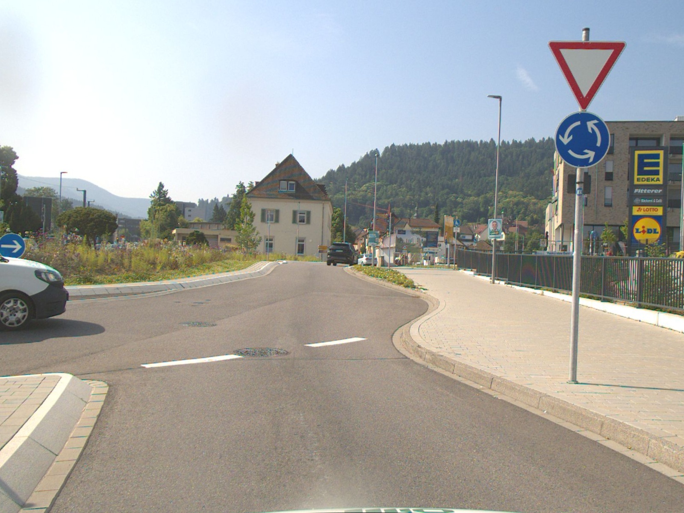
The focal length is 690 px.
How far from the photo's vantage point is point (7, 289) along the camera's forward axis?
1099 cm

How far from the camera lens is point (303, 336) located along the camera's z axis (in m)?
11.6

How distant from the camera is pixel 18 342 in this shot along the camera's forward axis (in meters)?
10.1

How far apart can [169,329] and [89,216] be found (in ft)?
58.6

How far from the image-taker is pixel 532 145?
762cm

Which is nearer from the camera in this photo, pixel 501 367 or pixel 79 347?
pixel 501 367

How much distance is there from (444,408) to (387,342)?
4.59 m

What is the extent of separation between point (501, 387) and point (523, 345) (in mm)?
2849

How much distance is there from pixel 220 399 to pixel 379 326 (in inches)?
270

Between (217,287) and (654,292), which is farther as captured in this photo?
(217,287)

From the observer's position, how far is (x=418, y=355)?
32.6ft

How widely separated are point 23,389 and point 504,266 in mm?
26127

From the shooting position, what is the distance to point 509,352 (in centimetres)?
954

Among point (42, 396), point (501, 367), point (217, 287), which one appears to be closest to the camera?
point (42, 396)

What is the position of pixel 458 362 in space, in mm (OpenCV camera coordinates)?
(1481, 1276, 8698)

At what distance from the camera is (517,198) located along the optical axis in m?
7.73

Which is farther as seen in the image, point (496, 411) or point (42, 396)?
point (496, 411)

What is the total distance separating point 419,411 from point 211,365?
3231mm

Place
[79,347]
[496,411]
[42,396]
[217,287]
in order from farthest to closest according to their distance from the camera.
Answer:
[217,287], [79,347], [496,411], [42,396]

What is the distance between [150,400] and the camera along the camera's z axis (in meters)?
6.65

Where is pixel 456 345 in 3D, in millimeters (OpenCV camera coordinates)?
(1681, 1247, 10104)

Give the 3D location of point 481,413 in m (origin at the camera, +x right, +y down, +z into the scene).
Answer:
(1.31, 1.40, 6.43)

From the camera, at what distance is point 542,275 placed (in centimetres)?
2381
